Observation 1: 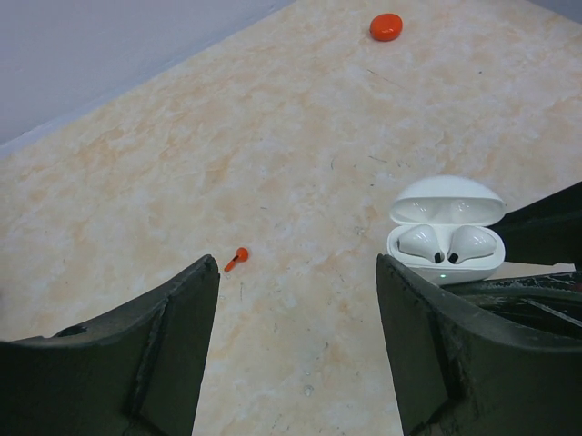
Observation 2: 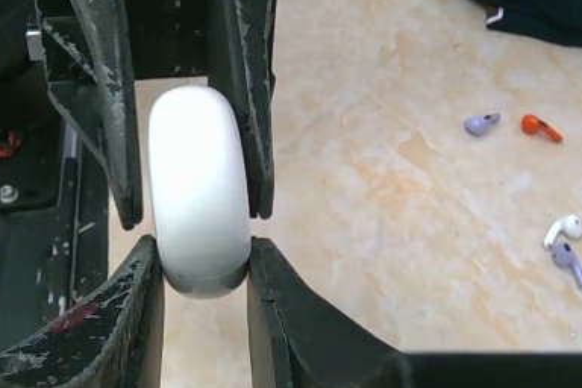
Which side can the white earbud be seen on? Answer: Right.
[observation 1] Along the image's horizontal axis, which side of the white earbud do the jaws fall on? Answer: Left.
